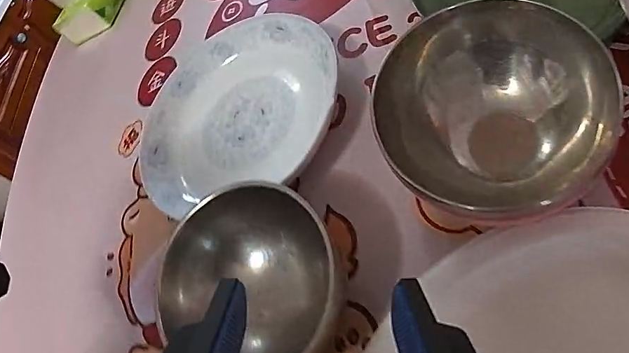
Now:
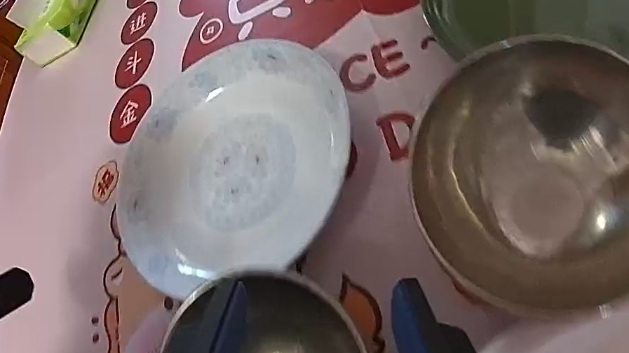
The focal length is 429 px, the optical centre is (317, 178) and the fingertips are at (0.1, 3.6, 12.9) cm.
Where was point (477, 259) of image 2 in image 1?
[433, 175]
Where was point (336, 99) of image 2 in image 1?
[330, 60]
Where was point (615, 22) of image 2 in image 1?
out of view
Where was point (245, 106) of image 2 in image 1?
[255, 70]
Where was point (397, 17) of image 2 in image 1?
out of view
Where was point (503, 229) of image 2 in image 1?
[456, 154]
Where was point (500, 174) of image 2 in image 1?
[454, 111]
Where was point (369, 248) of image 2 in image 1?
[349, 180]
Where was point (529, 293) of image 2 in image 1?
[477, 202]
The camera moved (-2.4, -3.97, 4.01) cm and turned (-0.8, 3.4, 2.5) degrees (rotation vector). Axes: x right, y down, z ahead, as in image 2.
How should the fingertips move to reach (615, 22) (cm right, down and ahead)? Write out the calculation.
Match in image 1: out of view, so can't triangulate
Estimated depth ≈ 20.9 cm
Right of the camera ≈ 18.7 cm
Down from the camera ≈ -9.8 cm
Offset = (right, down, depth) − fingertips = (18.7, -9.8, 20.9) − (0.1, 3.6, 12.9) = (18.6, -13.4, 8.0) cm
Between the fingers? no
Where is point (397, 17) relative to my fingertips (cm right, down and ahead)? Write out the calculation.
Match in image 1: out of view, so can't triangulate
Estimated depth ≈ 28.7 cm
Right of the camera ≈ 5.7 cm
Down from the camera ≈ -11.5 cm
Offset = (right, down, depth) − fingertips = (5.7, -11.5, 28.7) − (0.1, 3.6, 12.9) = (5.6, -15.1, 15.8) cm
Between the fingers? no
